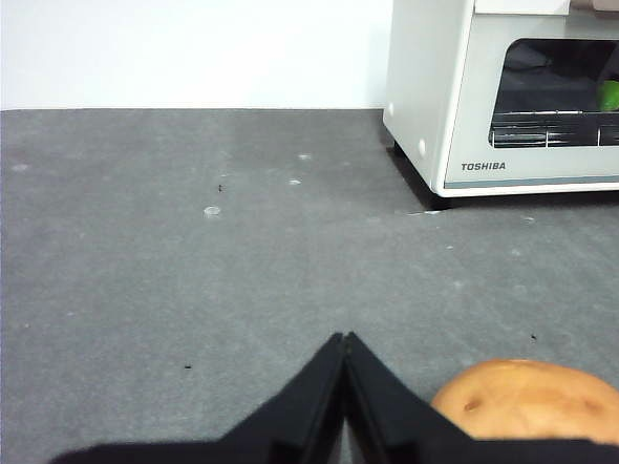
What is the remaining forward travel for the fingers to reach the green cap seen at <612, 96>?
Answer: 31.6 cm
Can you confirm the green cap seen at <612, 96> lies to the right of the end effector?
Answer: yes
